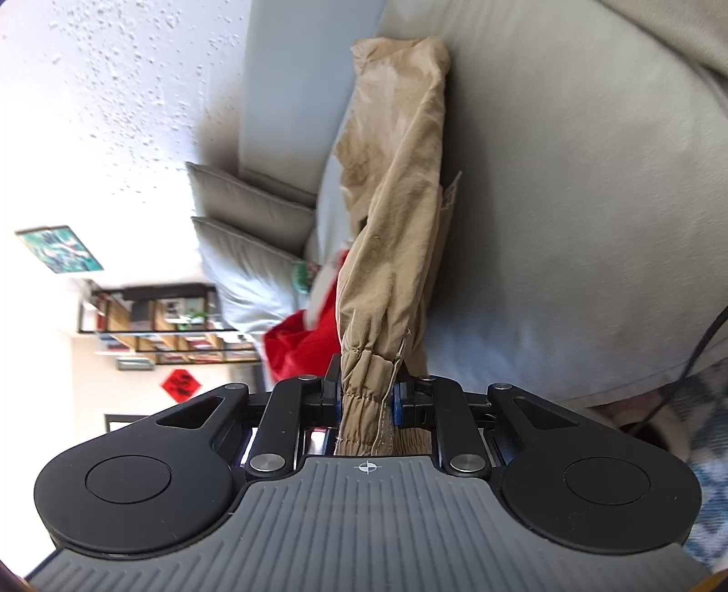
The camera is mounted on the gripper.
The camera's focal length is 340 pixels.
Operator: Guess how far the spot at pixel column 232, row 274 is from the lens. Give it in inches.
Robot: 42.9
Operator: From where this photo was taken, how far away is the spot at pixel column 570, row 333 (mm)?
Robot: 179
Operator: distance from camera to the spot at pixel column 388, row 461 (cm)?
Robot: 6.0
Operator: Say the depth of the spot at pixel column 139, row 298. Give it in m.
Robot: 1.762
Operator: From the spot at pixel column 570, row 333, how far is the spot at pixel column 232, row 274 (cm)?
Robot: 109.4
